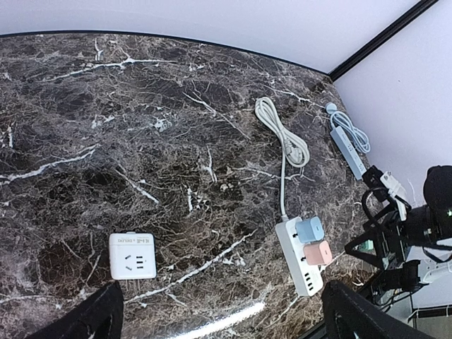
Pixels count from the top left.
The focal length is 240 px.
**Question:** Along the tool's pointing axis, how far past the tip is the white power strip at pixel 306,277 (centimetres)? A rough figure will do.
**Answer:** approx. 23 cm

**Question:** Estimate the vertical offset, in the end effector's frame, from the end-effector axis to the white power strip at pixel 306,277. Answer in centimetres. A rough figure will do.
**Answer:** down 26 cm

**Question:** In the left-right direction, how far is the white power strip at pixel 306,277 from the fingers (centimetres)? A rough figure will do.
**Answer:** right 16 cm

